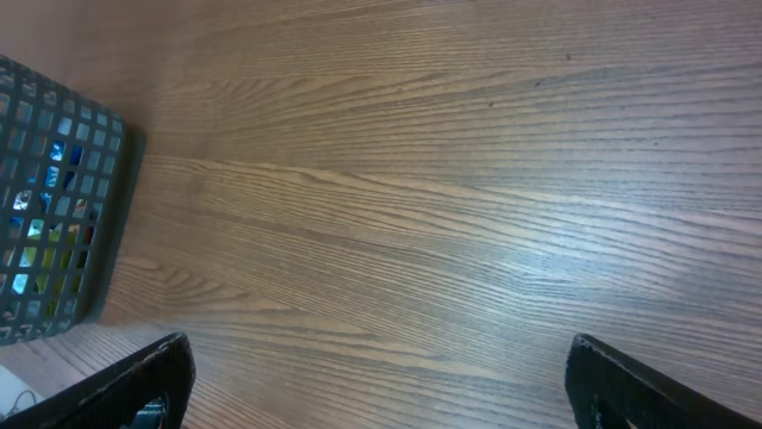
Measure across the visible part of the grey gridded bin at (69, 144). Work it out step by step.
Actual size ~ 34.3 cm
Edge pixels: (72, 91), (72, 324)
Size in pixels = 324 - 91 = 233 px
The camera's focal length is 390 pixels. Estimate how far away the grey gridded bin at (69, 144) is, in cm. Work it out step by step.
Depth = focal length * actual size / size in pixels = 390 * 34.3 / 233 = 57.4 cm
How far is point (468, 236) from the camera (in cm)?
37.0
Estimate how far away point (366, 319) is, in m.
0.403
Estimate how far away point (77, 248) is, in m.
0.564
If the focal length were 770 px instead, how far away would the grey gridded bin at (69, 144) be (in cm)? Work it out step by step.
Depth = focal length * actual size / size in pixels = 770 * 34.3 / 233 = 113.4 cm
